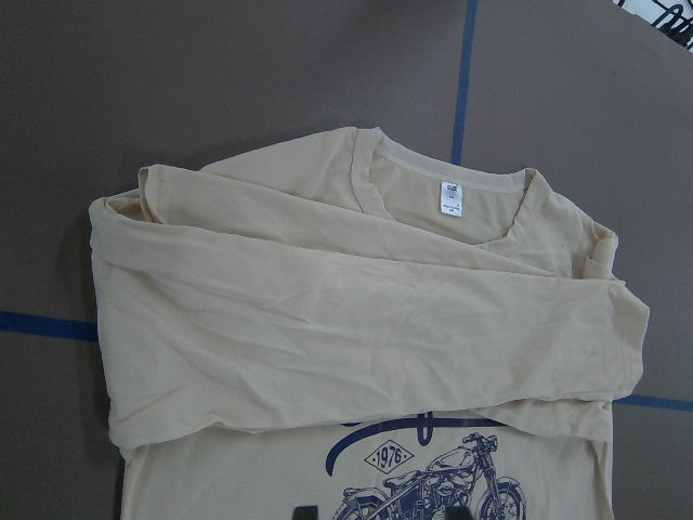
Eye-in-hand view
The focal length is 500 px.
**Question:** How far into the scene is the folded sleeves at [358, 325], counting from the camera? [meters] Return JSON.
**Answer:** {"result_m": 0.347}

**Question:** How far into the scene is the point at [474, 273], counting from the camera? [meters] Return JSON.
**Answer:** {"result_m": 0.400}

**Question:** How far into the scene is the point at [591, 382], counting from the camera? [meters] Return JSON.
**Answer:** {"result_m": 0.421}

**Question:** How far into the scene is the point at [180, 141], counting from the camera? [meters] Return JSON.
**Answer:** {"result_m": 0.312}

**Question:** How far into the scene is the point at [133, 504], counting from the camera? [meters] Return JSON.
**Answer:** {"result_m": 0.277}

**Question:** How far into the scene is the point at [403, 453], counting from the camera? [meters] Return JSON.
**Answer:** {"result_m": 0.360}

